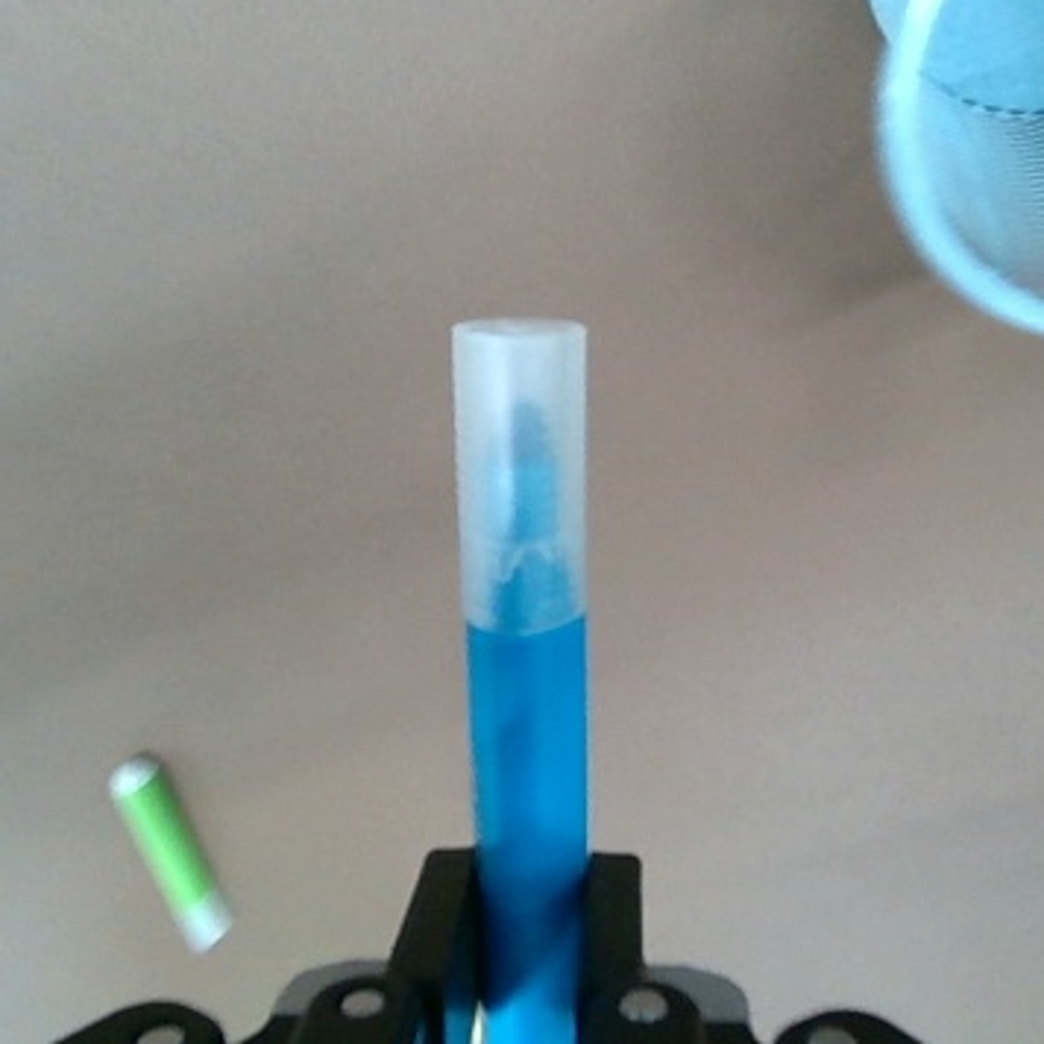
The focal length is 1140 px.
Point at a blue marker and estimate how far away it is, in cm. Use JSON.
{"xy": [520, 370], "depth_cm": 12.7}
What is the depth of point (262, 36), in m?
0.276
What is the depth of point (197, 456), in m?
0.365
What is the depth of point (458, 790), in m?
0.467
